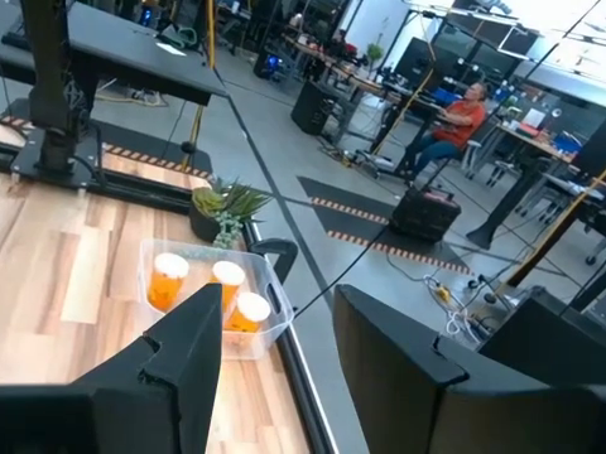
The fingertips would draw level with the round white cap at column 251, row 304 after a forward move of 0.374 m.
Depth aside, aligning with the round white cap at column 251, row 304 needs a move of 0.001 m left and 0.226 m down.
